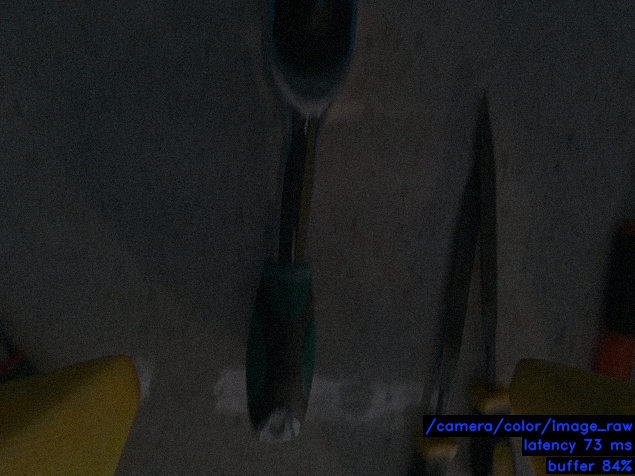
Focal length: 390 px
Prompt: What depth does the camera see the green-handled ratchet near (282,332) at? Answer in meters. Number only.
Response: 0.127

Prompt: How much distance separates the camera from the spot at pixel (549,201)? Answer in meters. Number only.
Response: 0.147

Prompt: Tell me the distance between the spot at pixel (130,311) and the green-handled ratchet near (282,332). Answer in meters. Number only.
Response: 0.055

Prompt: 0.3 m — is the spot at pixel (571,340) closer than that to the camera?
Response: Yes

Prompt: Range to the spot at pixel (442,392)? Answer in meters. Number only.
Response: 0.160

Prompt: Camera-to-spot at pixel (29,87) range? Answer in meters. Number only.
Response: 0.115

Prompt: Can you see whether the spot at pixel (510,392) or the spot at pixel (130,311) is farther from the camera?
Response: spot at pixel (130,311)

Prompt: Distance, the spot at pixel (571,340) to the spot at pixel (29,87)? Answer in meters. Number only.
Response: 0.221

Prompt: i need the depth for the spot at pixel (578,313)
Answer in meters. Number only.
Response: 0.161

